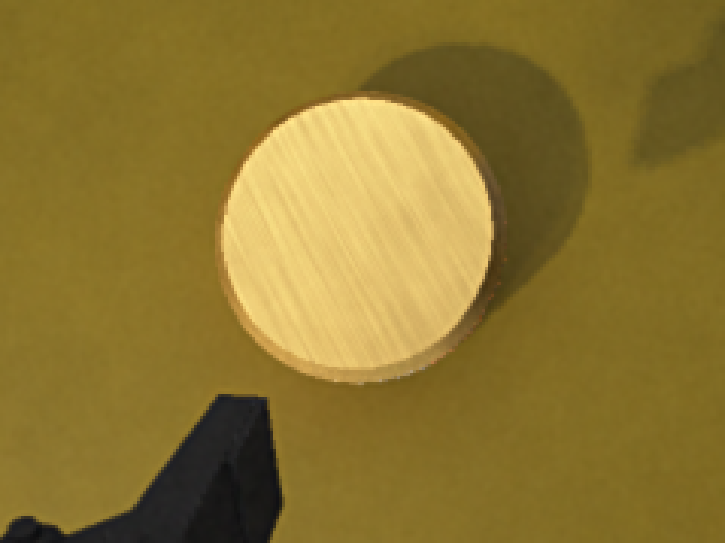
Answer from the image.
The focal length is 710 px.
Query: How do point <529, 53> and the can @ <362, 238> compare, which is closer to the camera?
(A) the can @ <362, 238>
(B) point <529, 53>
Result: A
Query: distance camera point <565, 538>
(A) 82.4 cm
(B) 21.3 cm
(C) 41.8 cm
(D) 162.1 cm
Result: B
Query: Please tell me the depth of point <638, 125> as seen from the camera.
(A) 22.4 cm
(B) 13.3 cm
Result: A
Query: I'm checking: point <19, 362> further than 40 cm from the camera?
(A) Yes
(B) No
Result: B
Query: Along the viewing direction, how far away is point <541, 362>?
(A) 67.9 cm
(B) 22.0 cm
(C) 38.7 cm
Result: B
